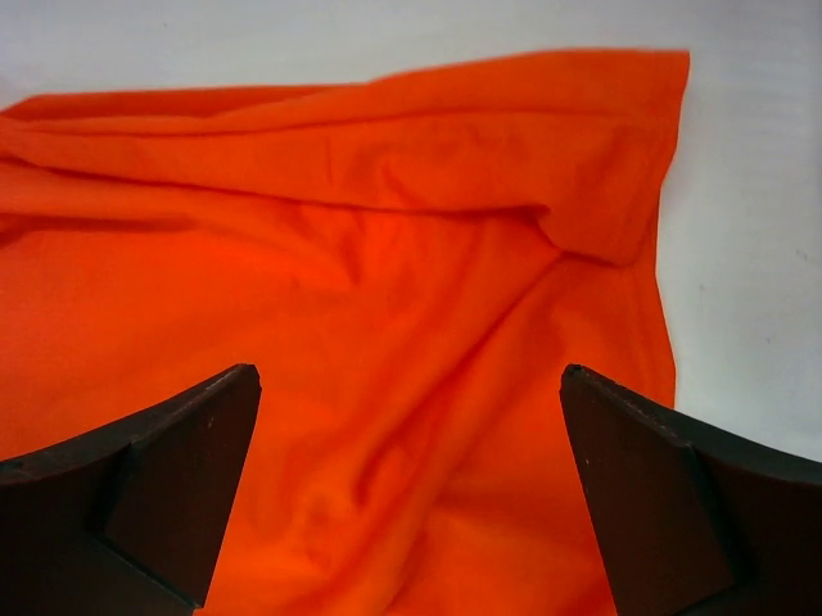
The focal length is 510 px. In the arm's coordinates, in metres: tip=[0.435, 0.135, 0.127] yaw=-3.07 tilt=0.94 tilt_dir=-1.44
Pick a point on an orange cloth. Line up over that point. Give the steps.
Orange cloth: at (409, 243)
Going straight down, the gripper lands at: (427, 364)
Offset right in the image ≈ -0.010 m
Offset up in the image ≈ 0.065 m
Image right, in the arm's axes = (cos(yaw), sin(yaw)) = (cos(-3.07), sin(-3.07)) = (-0.997, -0.072)
Image up, in the arm's axes = (-sin(yaw), cos(yaw)) = (0.072, -0.997)
Move = offset right · image right + offset up · image up = -0.010 · (-0.997, -0.072) + 0.065 · (0.072, -0.997) = (0.015, -0.064) m
Goal = tip + move = (0.435, 0.135) + (0.015, -0.064) = (0.450, 0.071) m
Distance to move = √(0.015² + (-0.064)²) = 0.066 m
Lined up before moving (within 0.02 m)? 0.066 ≥ 0.02, so no
